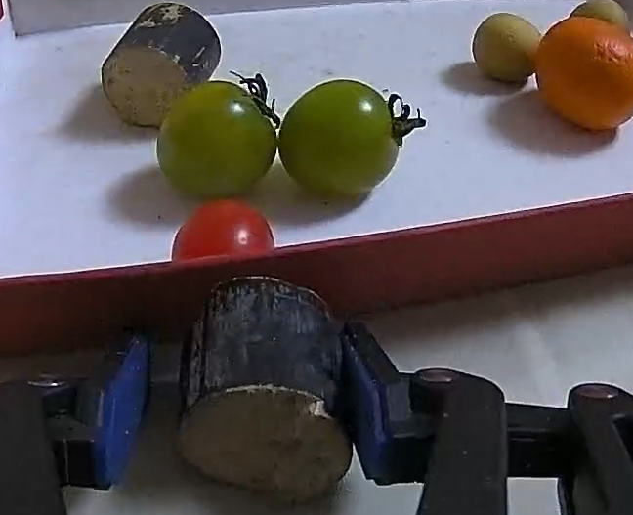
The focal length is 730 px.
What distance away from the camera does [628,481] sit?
0.07 metres

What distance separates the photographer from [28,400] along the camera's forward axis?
0.09m

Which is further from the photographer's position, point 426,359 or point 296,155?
point 296,155

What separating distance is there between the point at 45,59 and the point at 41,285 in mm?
167

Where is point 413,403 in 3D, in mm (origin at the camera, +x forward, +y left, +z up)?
(109, -15, -22)

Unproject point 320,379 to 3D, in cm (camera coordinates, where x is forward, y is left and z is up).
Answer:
(13.1, -0.1, -2.2)

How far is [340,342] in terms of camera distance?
0.14 metres

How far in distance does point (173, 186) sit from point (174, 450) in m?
0.09

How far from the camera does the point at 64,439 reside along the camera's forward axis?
0.307ft

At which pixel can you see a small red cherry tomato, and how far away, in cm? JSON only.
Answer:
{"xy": [224, 232], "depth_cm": 17.4}

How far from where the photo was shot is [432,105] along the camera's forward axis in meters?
0.27

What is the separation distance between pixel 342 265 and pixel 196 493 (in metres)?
0.06

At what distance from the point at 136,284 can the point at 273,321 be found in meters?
0.03

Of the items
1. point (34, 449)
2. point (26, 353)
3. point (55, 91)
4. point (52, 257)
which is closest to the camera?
point (34, 449)

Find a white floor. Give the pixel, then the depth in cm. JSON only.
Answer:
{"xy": [462, 185], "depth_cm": 23.0}

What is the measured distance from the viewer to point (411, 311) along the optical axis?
0.19 m

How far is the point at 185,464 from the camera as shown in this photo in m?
0.15

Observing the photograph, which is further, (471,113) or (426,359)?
(471,113)

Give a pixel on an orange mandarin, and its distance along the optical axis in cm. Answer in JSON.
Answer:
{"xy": [593, 73], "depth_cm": 23.5}

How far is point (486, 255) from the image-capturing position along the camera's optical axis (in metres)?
0.18
